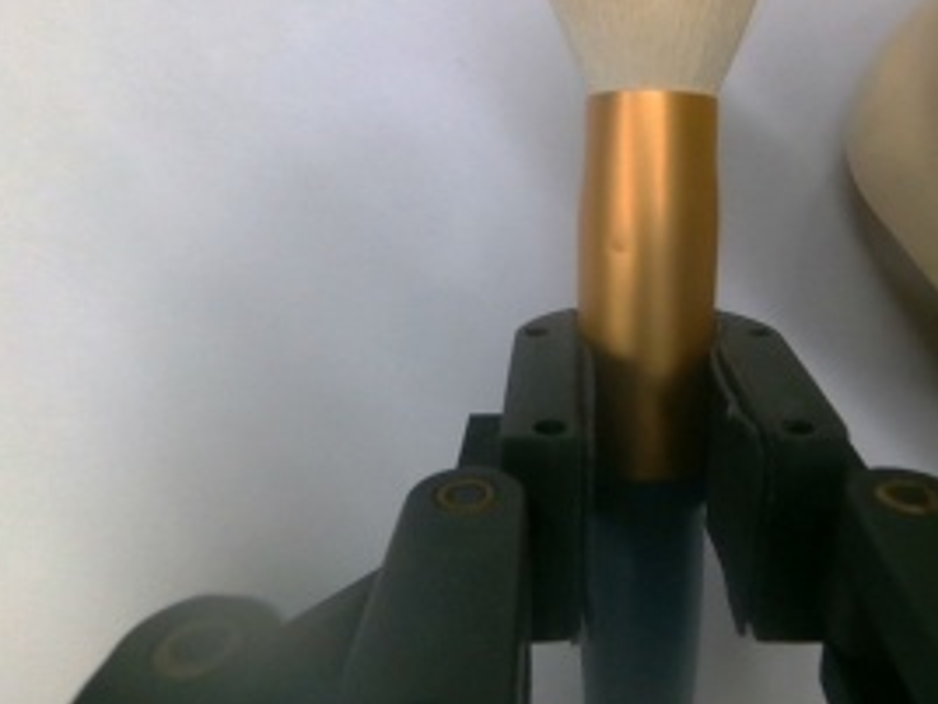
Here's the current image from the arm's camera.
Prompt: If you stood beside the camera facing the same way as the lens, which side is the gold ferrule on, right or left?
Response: right

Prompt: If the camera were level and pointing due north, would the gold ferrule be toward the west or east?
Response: east

